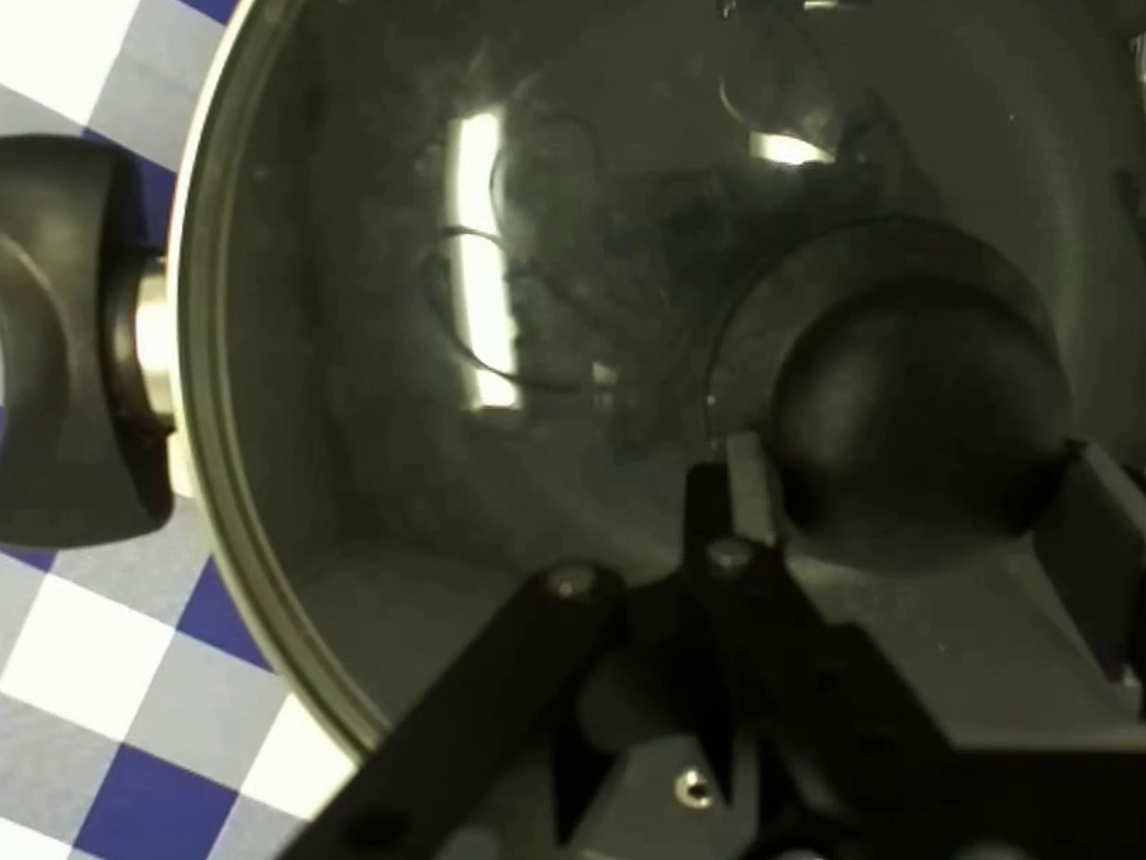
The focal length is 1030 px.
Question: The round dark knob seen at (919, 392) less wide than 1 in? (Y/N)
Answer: N

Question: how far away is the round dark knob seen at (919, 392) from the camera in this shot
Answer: From the viewpoint of this photo, the round dark knob seen at (919, 392) is 15.4 cm away.

